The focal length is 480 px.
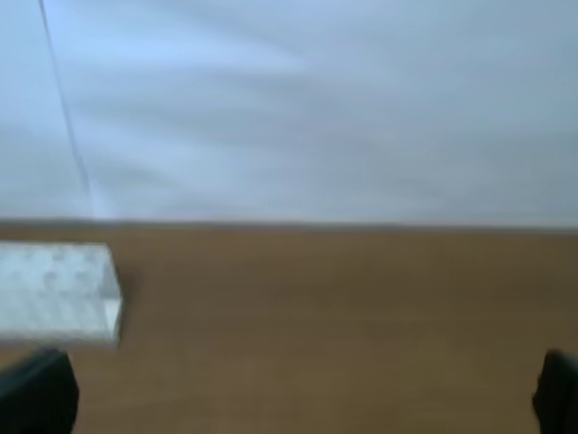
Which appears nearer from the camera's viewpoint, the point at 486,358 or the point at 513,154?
the point at 486,358

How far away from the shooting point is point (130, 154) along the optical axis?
0.587 m

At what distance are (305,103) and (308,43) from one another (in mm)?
69

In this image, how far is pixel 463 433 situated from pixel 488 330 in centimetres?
14.0

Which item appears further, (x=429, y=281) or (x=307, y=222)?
(x=307, y=222)

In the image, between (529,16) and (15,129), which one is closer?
(529,16)

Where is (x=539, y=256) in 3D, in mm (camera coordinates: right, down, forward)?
(349, 55, 647)

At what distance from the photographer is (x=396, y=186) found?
63.2 cm

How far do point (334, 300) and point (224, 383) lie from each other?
16.6cm

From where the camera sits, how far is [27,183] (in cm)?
60.6

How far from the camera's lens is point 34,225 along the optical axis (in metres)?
0.637

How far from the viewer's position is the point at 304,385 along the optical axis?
1.565ft

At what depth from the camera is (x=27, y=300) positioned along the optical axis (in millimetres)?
467

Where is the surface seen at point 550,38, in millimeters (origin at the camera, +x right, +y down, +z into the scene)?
(282, -192, 506)

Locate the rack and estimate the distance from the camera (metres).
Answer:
[8,290], 0.457 metres

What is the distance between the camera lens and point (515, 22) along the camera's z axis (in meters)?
0.495

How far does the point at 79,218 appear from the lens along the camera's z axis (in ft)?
2.116

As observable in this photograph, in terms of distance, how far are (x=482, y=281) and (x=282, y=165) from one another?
29.8 cm
